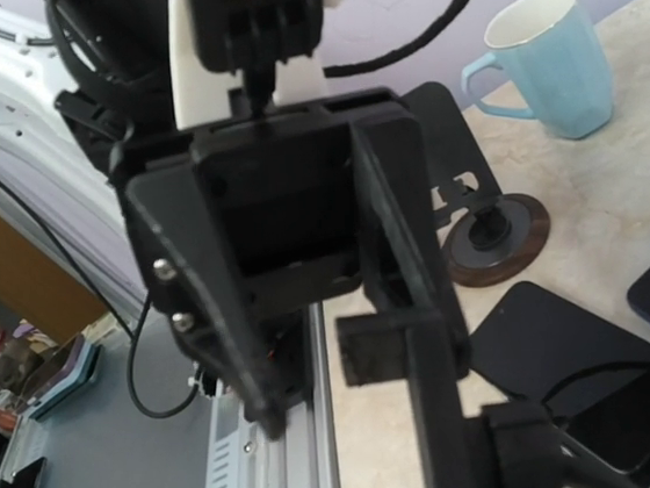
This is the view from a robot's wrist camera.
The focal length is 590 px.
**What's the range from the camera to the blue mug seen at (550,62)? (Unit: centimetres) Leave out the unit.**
42.2

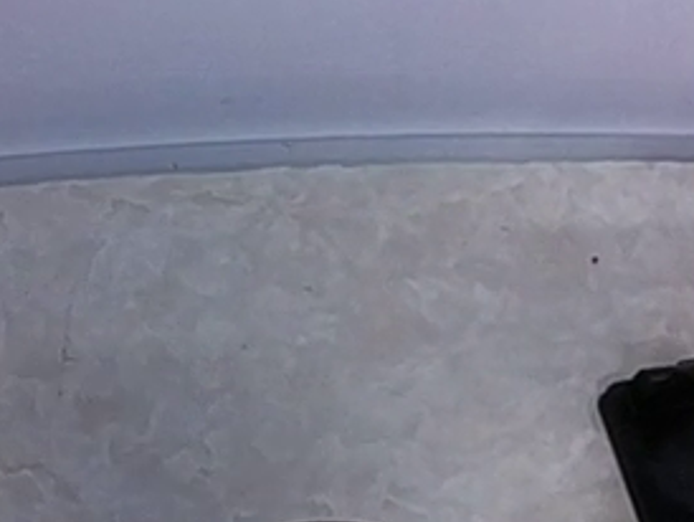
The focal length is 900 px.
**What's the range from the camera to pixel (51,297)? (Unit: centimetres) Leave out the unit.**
36.1

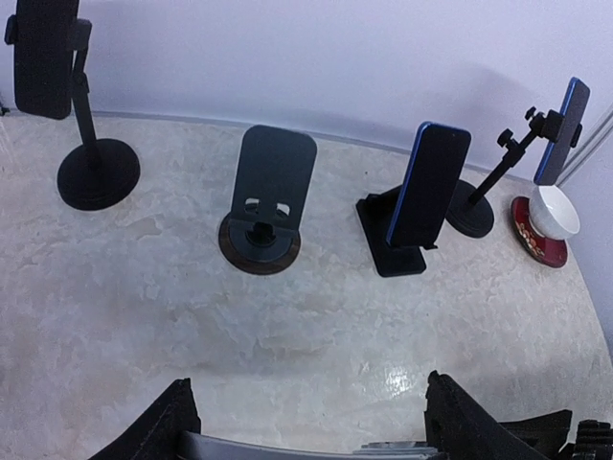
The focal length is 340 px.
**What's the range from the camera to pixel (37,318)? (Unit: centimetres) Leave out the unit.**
25.9

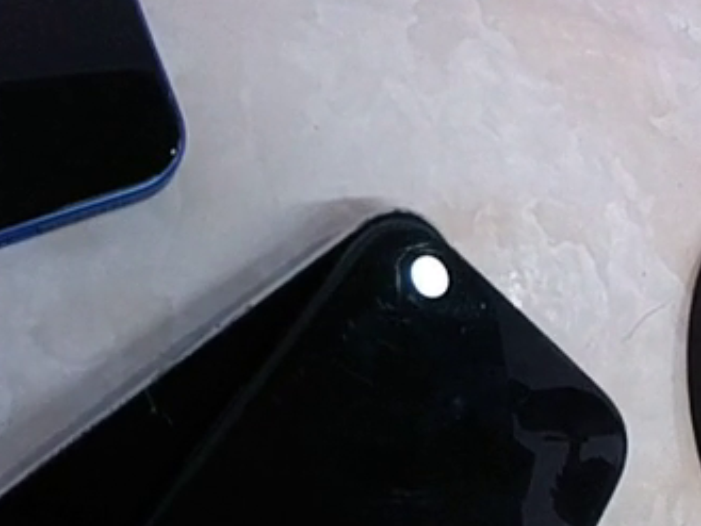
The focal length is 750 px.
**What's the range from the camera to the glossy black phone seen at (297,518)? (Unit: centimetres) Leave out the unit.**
11.9

